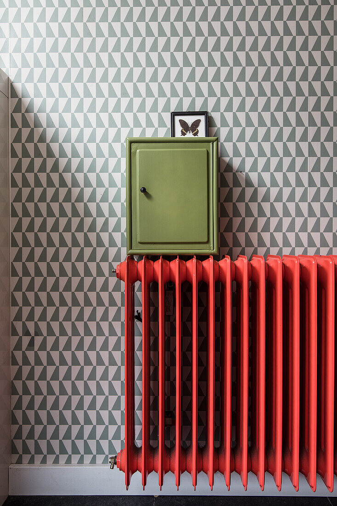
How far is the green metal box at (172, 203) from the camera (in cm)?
90.7
